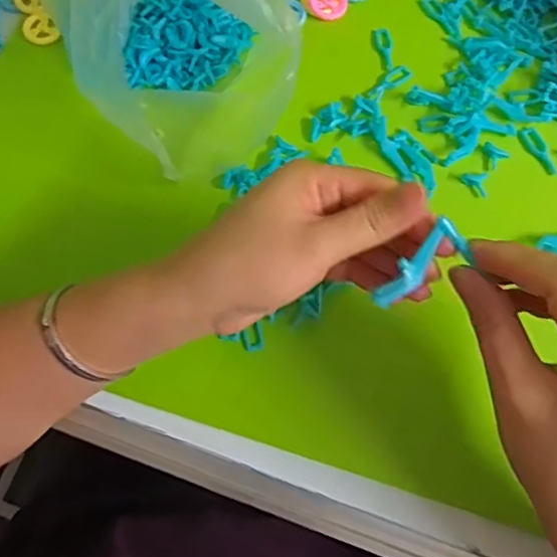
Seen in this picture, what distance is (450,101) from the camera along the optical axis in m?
0.382

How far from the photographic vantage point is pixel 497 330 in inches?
10.06

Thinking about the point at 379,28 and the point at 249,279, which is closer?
the point at 249,279

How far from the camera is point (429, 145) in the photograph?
0.385 m

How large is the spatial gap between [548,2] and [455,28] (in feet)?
0.238

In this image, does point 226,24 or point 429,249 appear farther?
point 226,24

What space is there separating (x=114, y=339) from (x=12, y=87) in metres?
0.241

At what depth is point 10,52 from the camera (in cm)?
40.9

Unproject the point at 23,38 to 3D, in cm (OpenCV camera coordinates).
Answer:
(-18.8, -18.0, 41.0)

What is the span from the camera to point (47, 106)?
414 millimetres

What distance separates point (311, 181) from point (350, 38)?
202 millimetres

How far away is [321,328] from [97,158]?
217 mm

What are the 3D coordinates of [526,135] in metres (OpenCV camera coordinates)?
(0.175, -0.102, 0.383)

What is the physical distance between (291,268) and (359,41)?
9.41 inches

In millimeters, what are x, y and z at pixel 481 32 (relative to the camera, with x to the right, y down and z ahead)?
(153, -186, 401)

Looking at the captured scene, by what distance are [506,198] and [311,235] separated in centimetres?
19.7

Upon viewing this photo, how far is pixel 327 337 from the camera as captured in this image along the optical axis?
1.150 ft

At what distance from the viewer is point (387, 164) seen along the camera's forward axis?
38.4 centimetres

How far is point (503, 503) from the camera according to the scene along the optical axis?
1.060 ft

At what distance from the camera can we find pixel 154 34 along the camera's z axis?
0.389 metres
